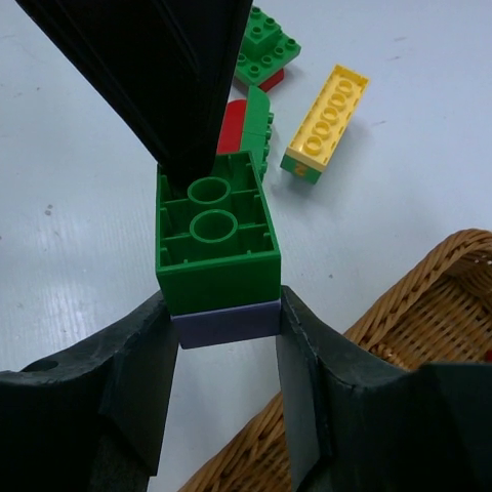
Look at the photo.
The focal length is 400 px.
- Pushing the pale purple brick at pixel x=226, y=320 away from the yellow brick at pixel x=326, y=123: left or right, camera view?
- left
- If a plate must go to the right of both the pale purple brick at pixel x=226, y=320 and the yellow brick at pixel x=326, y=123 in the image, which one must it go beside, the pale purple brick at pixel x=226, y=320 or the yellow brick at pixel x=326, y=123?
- the yellow brick
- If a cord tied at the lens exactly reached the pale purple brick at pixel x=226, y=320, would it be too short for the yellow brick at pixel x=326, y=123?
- yes
